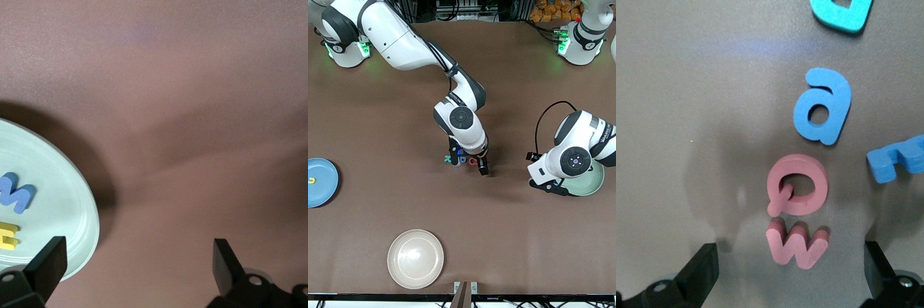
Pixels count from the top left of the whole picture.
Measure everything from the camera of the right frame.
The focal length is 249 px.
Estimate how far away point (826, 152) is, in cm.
12.7
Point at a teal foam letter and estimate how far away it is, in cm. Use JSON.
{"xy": [840, 11], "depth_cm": 10.0}
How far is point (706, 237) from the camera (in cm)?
15.1
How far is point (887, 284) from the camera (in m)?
0.11
